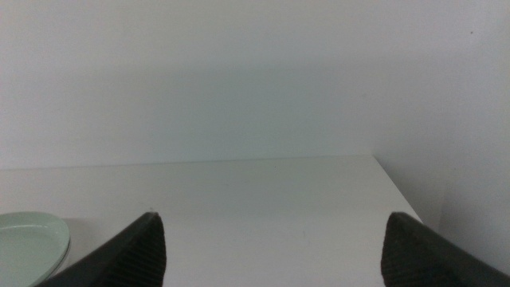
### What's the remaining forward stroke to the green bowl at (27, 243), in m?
0.259 m

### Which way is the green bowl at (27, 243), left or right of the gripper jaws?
Left

